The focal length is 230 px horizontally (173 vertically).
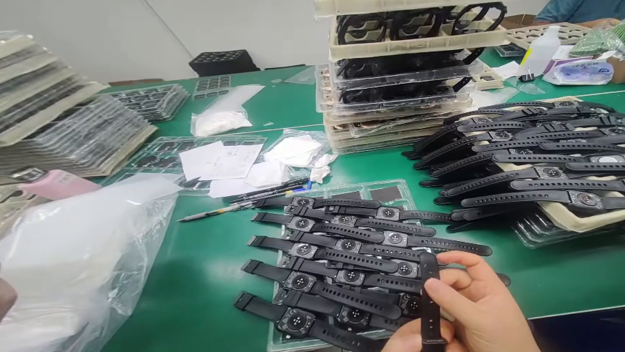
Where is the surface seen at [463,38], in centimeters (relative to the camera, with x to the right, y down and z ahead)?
(18.4, -22.7, 25.1)

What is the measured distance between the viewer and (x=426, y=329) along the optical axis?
17.0 centimetres

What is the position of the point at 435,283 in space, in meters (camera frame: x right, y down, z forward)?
(0.107, 0.126, 0.175)

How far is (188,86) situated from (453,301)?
49.34 inches

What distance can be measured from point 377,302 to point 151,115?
2.971 ft

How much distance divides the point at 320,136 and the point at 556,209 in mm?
507

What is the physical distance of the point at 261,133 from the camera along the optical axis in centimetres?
66.5

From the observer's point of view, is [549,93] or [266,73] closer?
[549,93]

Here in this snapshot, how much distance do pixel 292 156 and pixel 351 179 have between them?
0.152 m

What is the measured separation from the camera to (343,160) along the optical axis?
1.724ft

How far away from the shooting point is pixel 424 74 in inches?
12.60

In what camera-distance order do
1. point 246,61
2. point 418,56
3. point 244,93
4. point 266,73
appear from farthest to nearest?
point 246,61 → point 266,73 → point 244,93 → point 418,56

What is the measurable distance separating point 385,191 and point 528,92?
0.644 m

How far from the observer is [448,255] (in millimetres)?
194

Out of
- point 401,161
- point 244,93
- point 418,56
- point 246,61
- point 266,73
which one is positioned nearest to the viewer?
point 418,56

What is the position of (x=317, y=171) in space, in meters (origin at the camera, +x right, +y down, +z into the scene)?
(0.014, -0.011, 0.481)

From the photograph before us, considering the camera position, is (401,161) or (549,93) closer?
(401,161)

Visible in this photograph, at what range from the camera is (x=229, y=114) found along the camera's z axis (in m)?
0.733

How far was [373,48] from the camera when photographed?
0.939ft

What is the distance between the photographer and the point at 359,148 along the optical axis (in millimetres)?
518

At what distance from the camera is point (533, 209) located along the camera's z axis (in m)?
0.240

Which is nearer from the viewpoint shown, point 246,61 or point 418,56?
point 418,56

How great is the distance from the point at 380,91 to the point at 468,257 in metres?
0.364
